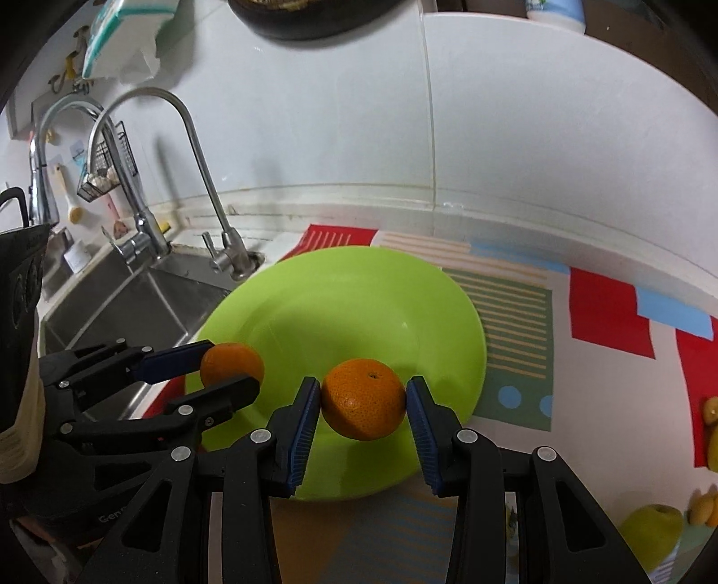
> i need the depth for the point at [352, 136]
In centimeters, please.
25.3 cm.
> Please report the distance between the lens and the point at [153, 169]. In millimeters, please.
That's 418 mm.
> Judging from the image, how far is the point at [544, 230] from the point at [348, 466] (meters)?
That's roughly 0.261 m.
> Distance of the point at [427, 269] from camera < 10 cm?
nope
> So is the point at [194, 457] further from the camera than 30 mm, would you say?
yep
